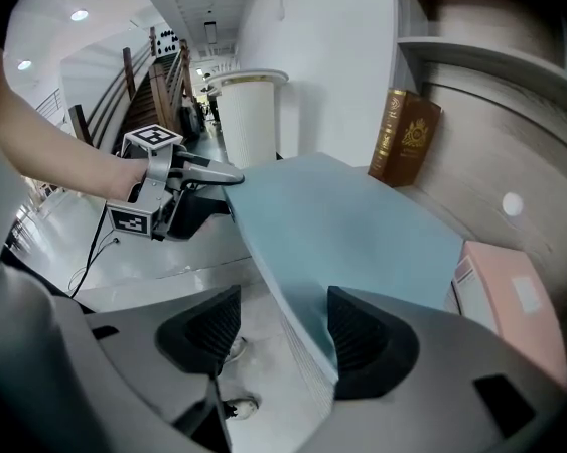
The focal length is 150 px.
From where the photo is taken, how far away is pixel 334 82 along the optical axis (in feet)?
1.582

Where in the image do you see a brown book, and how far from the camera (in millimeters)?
(403, 139), 236 millimeters

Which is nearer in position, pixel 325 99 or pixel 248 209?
pixel 248 209

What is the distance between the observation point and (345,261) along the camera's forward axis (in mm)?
118

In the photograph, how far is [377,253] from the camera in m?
0.122

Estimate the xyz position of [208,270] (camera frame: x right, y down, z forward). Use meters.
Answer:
(-0.399, 0.240, 0.762)

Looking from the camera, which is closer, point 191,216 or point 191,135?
point 191,216

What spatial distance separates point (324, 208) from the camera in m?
0.149

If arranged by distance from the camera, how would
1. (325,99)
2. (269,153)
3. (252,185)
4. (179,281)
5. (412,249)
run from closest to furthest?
(412,249) → (252,185) → (325,99) → (179,281) → (269,153)

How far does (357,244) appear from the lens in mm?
127

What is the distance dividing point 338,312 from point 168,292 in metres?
0.935

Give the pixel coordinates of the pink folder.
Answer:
(515, 300)

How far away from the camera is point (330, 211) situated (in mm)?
147

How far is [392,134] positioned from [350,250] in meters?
0.279

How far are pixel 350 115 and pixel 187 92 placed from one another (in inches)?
168.89

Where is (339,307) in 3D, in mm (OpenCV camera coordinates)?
(32, 47, 79)

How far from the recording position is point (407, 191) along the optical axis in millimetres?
323

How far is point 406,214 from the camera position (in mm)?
145

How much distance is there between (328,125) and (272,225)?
2.429 ft
